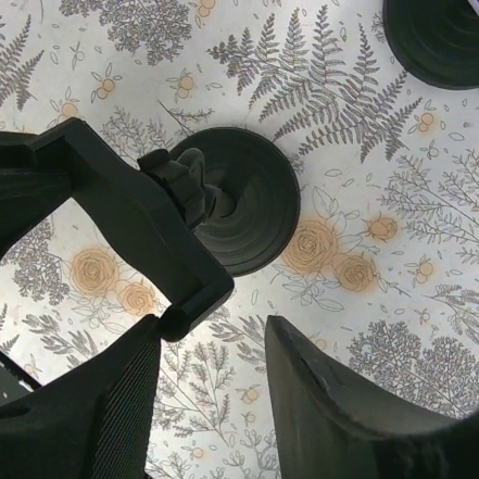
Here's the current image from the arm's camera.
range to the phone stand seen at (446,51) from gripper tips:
285 millimeters
